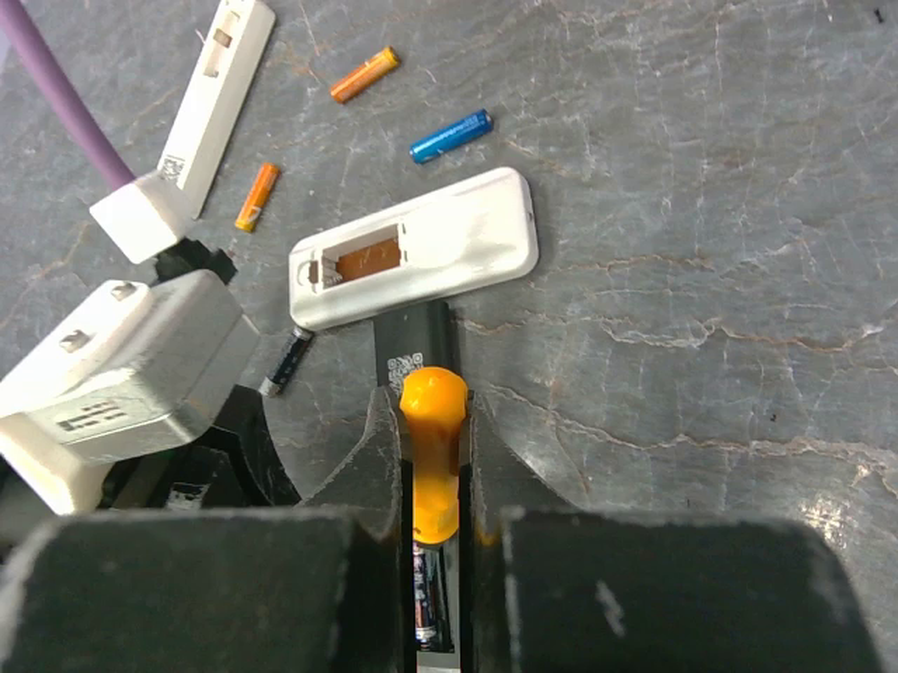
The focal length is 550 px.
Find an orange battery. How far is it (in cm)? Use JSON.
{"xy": [382, 62], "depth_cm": 29.4}
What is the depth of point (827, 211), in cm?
18.8
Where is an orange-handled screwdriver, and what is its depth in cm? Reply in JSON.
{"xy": [435, 393], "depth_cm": 12.3}
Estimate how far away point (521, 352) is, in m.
0.234
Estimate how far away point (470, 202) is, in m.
0.237
